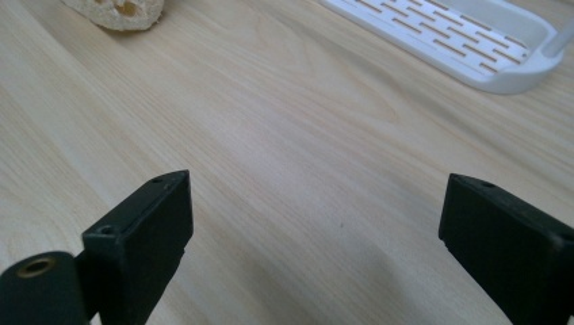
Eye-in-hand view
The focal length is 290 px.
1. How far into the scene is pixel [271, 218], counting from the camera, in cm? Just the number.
13.3
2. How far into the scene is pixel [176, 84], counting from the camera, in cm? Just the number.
17.3
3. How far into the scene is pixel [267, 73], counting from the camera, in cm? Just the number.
17.7
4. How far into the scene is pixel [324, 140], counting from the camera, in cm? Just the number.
15.3
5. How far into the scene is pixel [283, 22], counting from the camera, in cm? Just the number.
20.0
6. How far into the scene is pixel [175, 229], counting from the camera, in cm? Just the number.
7.9
